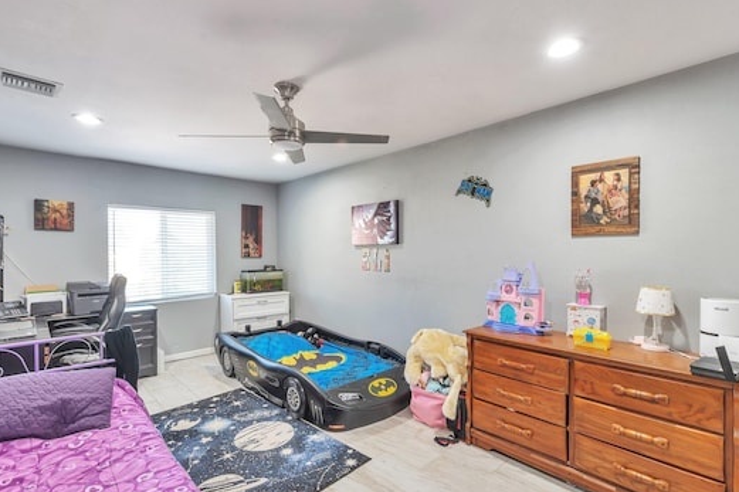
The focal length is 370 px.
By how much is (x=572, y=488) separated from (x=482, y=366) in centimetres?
85

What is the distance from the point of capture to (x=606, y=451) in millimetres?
2065

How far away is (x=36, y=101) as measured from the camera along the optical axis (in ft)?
8.70

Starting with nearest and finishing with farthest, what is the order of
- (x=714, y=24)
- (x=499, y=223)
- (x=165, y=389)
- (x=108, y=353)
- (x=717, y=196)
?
(x=714, y=24) < (x=717, y=196) < (x=108, y=353) < (x=499, y=223) < (x=165, y=389)

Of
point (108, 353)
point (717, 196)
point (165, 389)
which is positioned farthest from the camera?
point (165, 389)

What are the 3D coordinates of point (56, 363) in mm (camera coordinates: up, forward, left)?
(-965, 2985, 2557)

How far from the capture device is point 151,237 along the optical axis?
15.6ft

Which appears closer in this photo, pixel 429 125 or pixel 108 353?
pixel 108 353

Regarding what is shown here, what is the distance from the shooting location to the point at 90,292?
12.2ft

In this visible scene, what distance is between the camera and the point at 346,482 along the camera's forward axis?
224 cm

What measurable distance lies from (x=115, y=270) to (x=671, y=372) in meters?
5.33

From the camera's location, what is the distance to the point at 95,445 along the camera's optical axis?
1676 millimetres

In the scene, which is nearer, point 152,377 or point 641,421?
point 641,421

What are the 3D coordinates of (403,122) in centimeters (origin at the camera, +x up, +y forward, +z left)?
(105, 314, -29)

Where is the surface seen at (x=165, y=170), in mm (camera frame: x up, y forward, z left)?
(967, 4778, 2645)

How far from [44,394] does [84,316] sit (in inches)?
83.2

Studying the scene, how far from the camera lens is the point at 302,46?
6.42ft

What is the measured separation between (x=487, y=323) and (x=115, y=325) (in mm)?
3214

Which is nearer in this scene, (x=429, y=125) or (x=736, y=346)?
(x=736, y=346)

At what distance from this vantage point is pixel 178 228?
497 centimetres

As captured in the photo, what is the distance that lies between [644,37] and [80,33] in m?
2.84

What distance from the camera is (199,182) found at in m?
5.08

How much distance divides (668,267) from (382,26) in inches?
88.4
